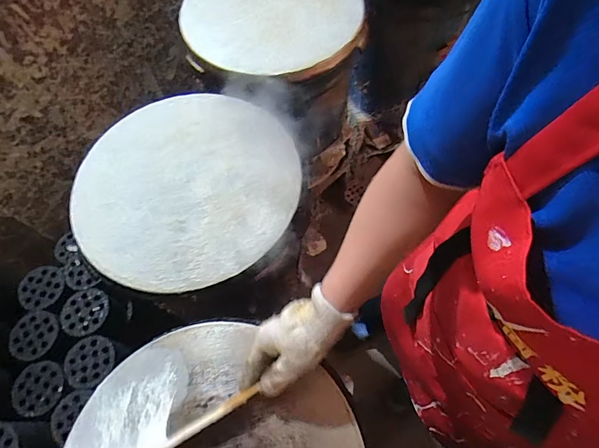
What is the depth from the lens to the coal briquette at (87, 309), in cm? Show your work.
Edge pixels: (60, 312), (109, 312)
True size parallel to the image plane ≈ 10.7 cm
Apparent size = 109 - 60 = 49 px
Focal length ≈ 390 px
Depth = focal length * true size / apparent size = 390 * 10.7 / 49 = 85.2 cm
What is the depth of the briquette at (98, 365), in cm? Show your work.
Edge pixels: (111, 340), (68, 383)
True size parallel to the image plane ≈ 12.6 cm
Apparent size = sqrt((111 - 68)^2 + (383 - 340)^2) = 61 px
Depth = focal length * true size / apparent size = 390 * 12.6 / 61 = 80.6 cm
